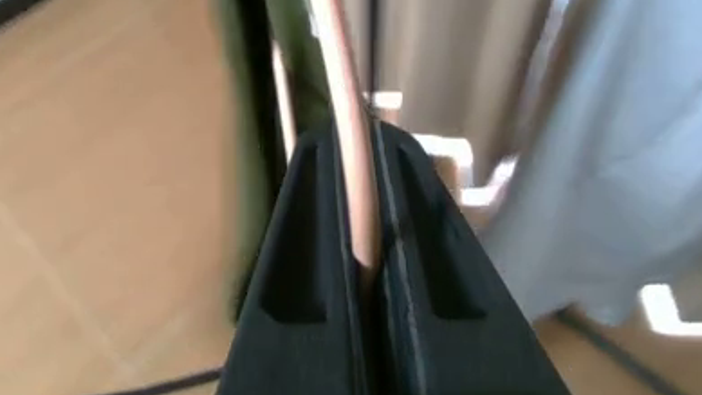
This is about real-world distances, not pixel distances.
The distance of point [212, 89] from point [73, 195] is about 0.4 m.
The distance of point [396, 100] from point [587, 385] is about 0.7 m.
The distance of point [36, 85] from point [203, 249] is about 0.7 m.
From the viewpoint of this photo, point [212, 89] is 1.4 m away.
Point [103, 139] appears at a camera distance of 1.3 m.
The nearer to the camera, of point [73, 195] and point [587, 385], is point [587, 385].
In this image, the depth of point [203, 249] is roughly 1.2 m.
